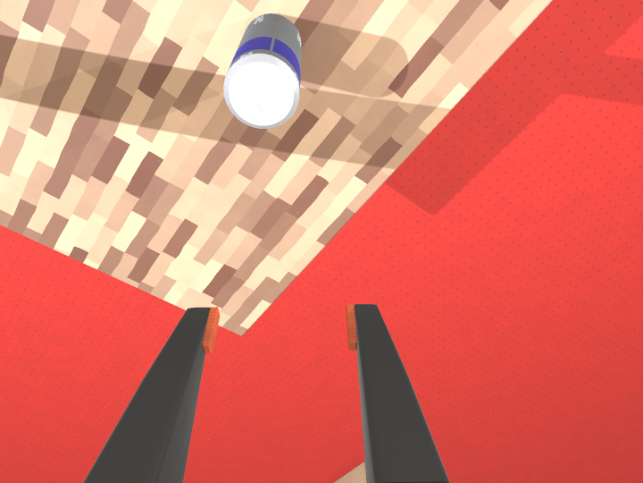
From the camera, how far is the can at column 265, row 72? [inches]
about 12.7 in
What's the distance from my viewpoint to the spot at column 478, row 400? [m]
about 1.873 m
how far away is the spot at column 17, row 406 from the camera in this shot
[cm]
about 182.9 cm
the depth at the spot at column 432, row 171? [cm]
about 126.9 cm
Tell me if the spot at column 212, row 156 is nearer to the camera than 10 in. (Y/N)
N
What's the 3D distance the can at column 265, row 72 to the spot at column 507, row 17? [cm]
about 24.7 cm
